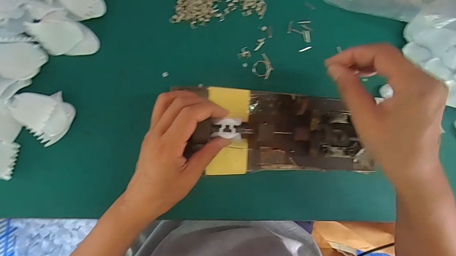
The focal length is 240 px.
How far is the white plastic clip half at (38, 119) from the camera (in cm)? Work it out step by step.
Opposite edges: (14, 95), (61, 138)
True size ≈ 7.0 cm
Size in pixels = √((61 − 14)² + (138 − 95)²) = 64 px
Depth = focal length × true size / size in pixels = 240 × 7.0 / 64 = 26.2 cm
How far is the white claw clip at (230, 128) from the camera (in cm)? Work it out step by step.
Opposite edges: (211, 135), (241, 135)
True size ≈ 3.3 cm
Size in pixels = 241 − 211 = 30 px
Depth = focal length × true size / size in pixels = 240 × 3.3 / 30 = 26.4 cm
